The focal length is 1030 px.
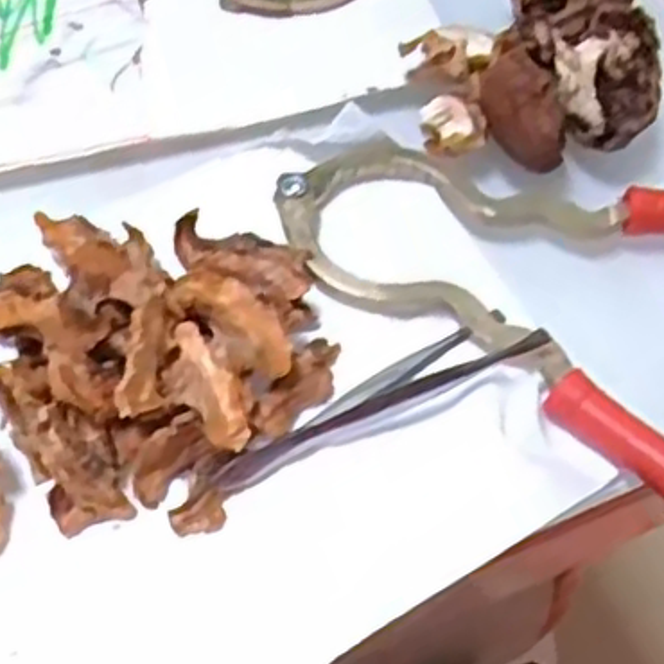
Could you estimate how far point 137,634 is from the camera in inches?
8.15

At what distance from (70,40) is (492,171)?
0.409 feet

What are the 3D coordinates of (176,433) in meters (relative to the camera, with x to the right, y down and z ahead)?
(-0.034, 0.022, 0.221)

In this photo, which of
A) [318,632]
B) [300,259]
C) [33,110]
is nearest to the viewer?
[318,632]

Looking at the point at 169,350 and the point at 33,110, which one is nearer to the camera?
the point at 169,350

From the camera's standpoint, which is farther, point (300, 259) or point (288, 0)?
point (288, 0)

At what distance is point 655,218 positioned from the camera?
268 millimetres

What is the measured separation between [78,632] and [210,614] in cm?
2.8

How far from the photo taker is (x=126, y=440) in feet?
0.73

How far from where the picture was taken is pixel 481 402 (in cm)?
23.7

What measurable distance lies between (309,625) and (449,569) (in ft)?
0.10

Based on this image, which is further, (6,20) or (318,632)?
(6,20)

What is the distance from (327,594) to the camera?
8.33 inches

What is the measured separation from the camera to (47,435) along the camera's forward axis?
0.713 feet

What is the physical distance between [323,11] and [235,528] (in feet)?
0.53

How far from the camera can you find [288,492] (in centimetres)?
22.6

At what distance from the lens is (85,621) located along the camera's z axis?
0.680 feet

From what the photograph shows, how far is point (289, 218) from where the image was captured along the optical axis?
26.1 centimetres

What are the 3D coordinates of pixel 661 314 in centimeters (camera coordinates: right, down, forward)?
(8.3, -0.4, 26.5)

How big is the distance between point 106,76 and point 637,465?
175mm

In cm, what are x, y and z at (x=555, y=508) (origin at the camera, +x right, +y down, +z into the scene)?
(4.8, 3.8, 22.0)

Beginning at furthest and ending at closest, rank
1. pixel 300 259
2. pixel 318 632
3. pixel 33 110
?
pixel 33 110, pixel 300 259, pixel 318 632

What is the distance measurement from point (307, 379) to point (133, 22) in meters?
0.13
